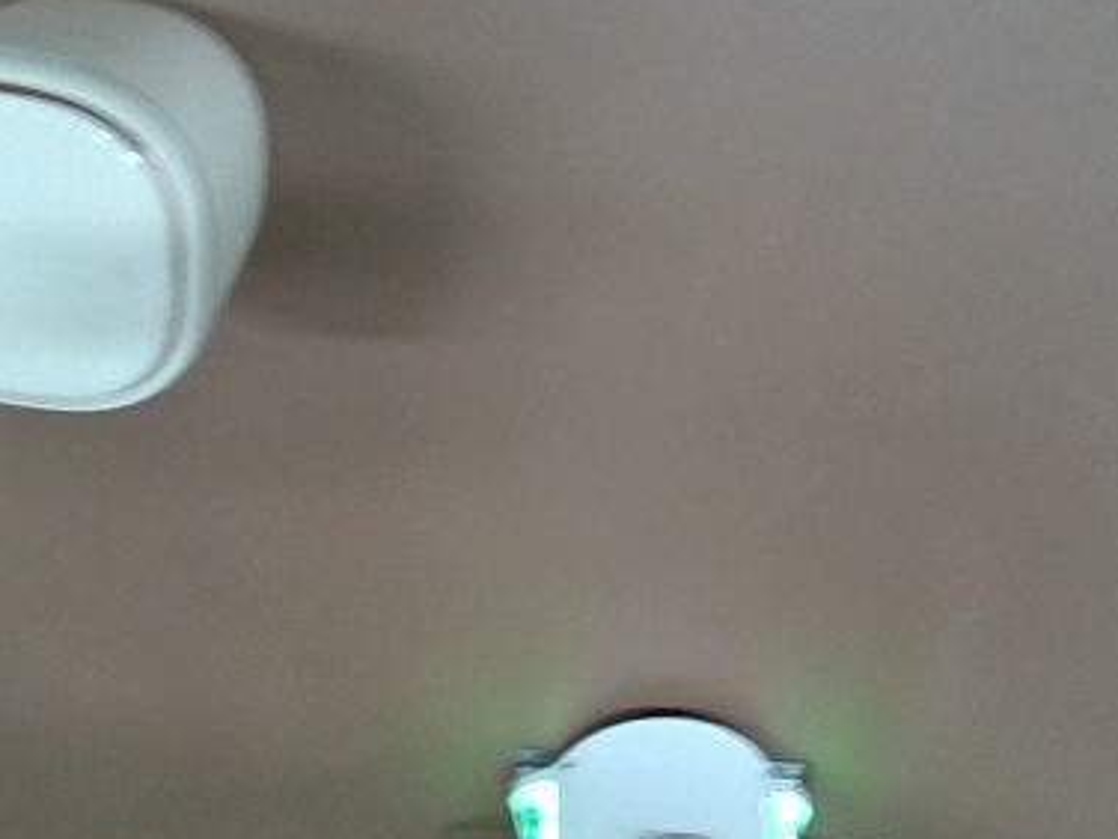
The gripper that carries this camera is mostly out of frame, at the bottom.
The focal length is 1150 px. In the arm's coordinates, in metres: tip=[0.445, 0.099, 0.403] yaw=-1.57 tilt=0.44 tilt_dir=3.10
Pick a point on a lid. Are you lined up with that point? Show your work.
Lid: at (10, 239)
Spot straight below the gripper: (575, 63)
Error right in the picture ~ -0.195 m
Error up in the picture ~ -0.020 m
Picture right, in the arm's axes = (cos(yaw), sin(yaw)) = (cos(-1.57), sin(-1.57)) = (0.001, -1.000)
Picture up, in the arm's axes = (-sin(yaw), cos(yaw)) = (1.000, 0.001)
Move = error right * picture right + error up * picture up = -0.195 * (0.001, -1.000) + (-0.020) * (1.000, 0.001) = (-0.020, 0.195) m
Goal = tip + move = (0.445, 0.099) + (-0.020, 0.195) = (0.425, 0.294) m
Distance to move = sqrt((-0.020)**2 + 0.195**2) = 0.196 m
Lined up (within 0.02 m)? 0.196 >= 0.02, so no
